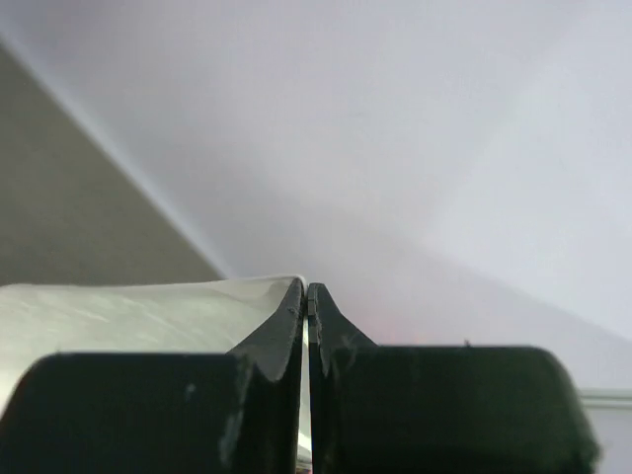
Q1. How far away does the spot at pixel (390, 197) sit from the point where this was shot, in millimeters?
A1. 568 mm

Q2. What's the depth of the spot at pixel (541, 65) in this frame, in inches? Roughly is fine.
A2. 16 in

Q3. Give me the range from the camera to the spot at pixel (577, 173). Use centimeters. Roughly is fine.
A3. 48 cm

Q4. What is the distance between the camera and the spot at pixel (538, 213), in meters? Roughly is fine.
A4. 0.53 m

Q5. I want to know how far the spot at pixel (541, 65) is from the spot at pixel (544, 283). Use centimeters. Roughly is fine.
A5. 38 cm

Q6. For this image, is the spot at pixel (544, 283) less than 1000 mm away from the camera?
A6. yep

